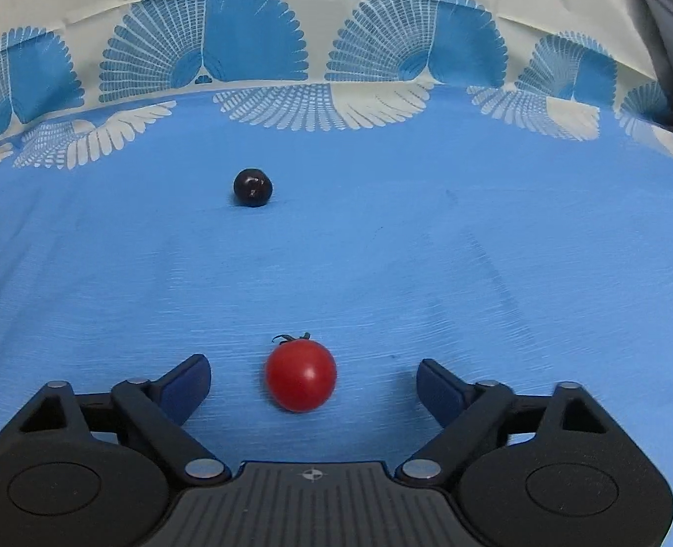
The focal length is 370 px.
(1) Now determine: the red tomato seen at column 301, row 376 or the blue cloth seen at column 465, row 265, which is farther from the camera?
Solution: blue cloth
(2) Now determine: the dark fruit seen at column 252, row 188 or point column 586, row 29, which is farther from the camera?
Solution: point column 586, row 29
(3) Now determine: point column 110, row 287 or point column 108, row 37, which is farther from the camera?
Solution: point column 108, row 37
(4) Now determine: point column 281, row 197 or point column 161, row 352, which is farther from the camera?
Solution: point column 281, row 197
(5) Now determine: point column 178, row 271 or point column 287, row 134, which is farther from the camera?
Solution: point column 287, row 134
